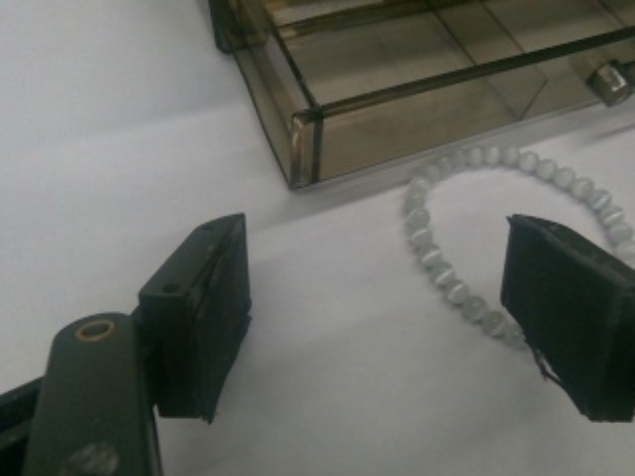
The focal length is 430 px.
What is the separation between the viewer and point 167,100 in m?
0.140

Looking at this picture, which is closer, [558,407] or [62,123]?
[558,407]

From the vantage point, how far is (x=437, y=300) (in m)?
0.109

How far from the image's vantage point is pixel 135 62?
0.148m

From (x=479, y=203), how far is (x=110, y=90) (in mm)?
122

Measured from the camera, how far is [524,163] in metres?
0.129

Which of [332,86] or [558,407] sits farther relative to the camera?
[332,86]

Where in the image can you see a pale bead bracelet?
(507, 233)

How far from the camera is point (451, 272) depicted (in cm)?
10.9

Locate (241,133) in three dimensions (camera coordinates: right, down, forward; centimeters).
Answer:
(-2.3, -3.2, 13.4)

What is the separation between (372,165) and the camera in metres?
0.127

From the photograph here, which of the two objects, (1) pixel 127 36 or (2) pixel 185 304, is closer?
(2) pixel 185 304

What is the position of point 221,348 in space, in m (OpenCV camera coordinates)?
(-0.017, 0.019, 0.077)

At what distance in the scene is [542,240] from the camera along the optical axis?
78 millimetres

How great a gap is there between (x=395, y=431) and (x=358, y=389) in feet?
0.039

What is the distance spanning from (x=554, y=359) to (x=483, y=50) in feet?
0.409

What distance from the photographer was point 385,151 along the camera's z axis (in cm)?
12.3
